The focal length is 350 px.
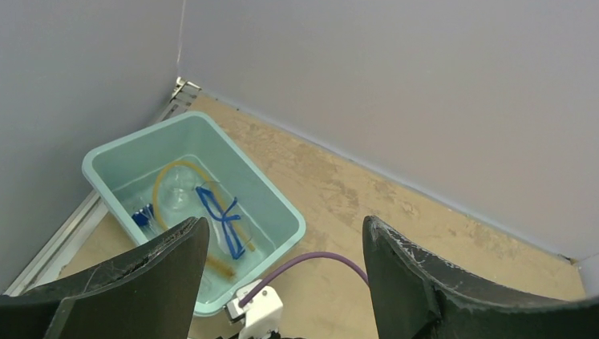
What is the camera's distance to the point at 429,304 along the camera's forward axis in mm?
73

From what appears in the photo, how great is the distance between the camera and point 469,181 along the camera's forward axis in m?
0.83

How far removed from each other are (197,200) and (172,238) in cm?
55.6

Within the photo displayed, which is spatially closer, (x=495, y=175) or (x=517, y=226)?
(x=495, y=175)

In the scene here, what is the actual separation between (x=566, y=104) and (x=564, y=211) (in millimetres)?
327

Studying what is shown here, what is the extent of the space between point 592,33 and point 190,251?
0.70 meters

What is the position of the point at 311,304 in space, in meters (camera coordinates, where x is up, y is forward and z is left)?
(-0.243, 0.620, -0.022)

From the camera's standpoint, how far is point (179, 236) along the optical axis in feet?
0.38

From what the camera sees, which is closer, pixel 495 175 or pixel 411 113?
pixel 411 113

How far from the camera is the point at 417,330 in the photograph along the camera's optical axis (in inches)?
3.19

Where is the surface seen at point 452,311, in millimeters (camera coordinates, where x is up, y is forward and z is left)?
(-26, 63, -28)

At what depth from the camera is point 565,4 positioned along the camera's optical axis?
1.695 ft

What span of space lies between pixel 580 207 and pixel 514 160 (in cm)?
22.4

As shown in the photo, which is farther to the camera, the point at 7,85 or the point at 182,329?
the point at 7,85

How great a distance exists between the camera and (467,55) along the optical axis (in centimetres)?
61.2

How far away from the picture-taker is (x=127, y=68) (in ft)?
1.93

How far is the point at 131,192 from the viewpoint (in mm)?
599
